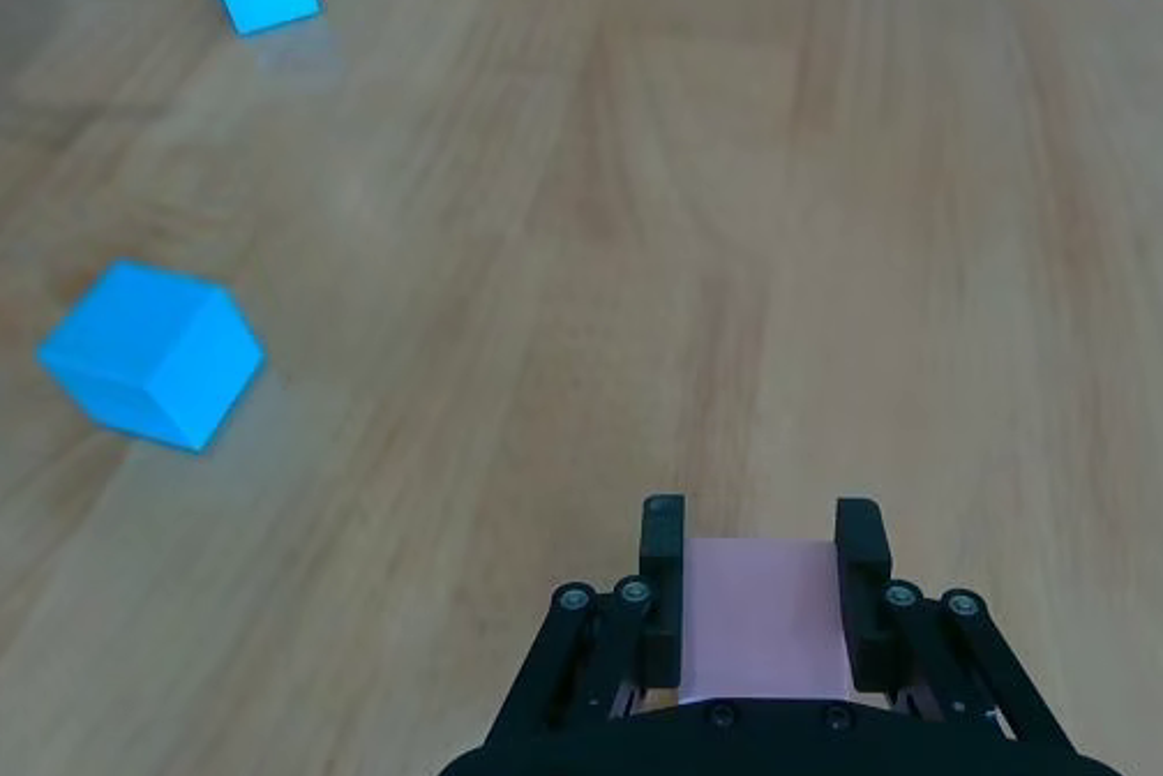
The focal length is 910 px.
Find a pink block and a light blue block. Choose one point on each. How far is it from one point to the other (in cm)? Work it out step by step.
Pink block: at (760, 601), depth ~ 16.1 cm
Light blue block: at (155, 354), depth ~ 20.7 cm
Offset in the image plane ~ 14.1 cm
Depth offset = 20.7 - 16.1 = 4.6 cm
Straight-line distance = sqrt(offset in the image plane**2 + depth offset**2) = sqrt(14.1**2 + 4.6**2) = 14.8 cm
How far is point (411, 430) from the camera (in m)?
0.232
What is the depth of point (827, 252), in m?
0.274
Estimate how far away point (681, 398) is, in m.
0.240
